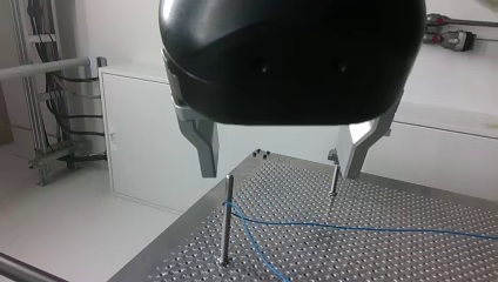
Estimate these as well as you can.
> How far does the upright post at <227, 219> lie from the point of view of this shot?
547 millimetres
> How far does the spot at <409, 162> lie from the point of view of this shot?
1326 millimetres
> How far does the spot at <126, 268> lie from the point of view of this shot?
550 millimetres
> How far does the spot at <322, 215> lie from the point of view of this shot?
730 millimetres
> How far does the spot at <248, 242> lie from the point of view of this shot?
631 millimetres
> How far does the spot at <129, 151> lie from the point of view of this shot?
1837 millimetres
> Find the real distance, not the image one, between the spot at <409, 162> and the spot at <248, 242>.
917 millimetres
